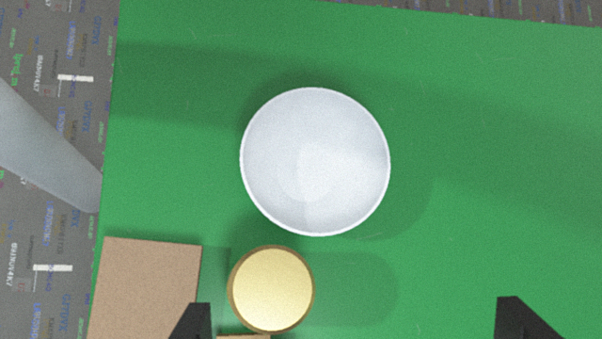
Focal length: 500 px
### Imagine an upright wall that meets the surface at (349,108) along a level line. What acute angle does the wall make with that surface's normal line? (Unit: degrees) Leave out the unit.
75

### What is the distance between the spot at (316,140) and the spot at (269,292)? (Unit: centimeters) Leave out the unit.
19.9

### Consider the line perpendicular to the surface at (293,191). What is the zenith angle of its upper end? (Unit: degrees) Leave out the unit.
1

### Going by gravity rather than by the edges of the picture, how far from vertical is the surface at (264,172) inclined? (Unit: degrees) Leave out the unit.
44

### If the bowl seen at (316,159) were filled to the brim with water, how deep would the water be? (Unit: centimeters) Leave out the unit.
6.4

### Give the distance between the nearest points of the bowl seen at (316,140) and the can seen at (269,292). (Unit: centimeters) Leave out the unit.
2.0

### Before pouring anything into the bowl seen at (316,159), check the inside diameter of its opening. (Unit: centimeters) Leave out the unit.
14.5

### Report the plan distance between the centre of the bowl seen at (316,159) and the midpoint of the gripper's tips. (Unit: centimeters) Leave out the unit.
14.2

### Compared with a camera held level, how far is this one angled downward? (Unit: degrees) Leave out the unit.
74

